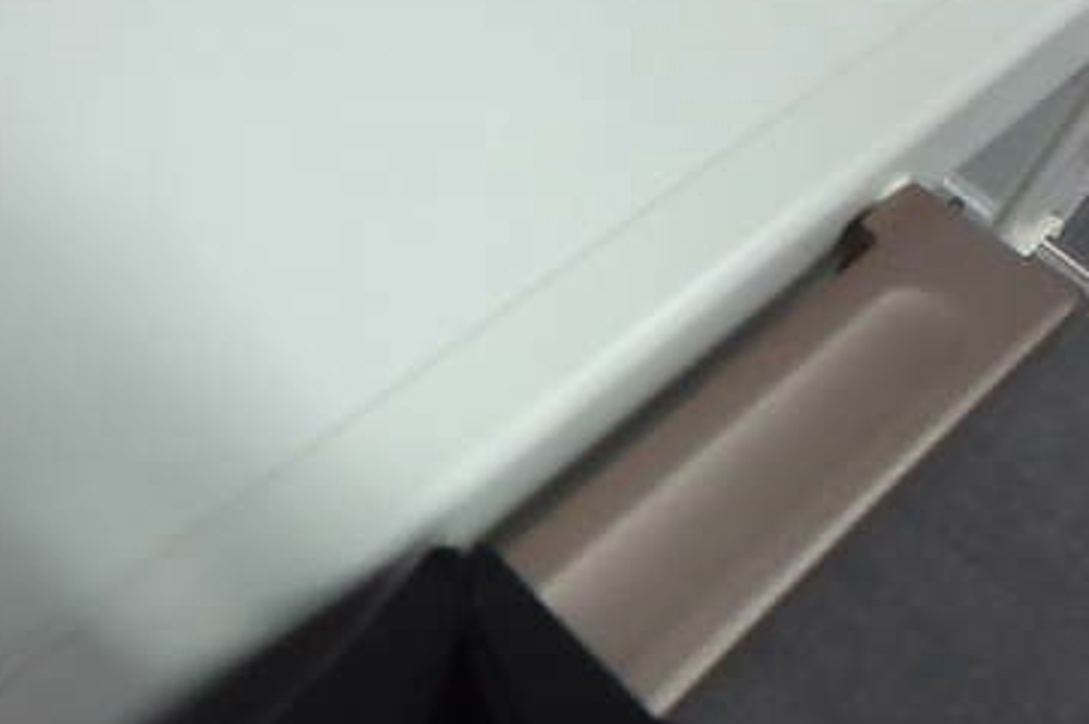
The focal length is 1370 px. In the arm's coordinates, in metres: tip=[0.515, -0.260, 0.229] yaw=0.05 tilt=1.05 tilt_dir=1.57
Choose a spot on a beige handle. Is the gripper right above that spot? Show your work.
Beige handle: pixel (815, 441)
Going straight down, the gripper lands at: (472, 647)
Offset right in the image ≈ 0.041 m
Offset up in the image ≈ 0.034 m
Image right, in the arm's axes = (cos(yaw), sin(yaw)) = (cos(0.05), sin(0.05)) = (0.999, 0.050)
Image up, in the arm's axes = (-sin(yaw), cos(yaw)) = (-0.050, 0.999)
Move = offset right · image right + offset up · image up = 0.041 · (0.999, 0.050) + 0.034 · (-0.050, 0.999) = (0.039, 0.036) m
Target = tip + move = (0.515, -0.260) + (0.039, 0.036) = (0.554, -0.224) m
Length of the move = √(0.039² + 0.036²) = 0.053 m
Lined up (within 0.02 m)? 0.053 ≥ 0.02, so no
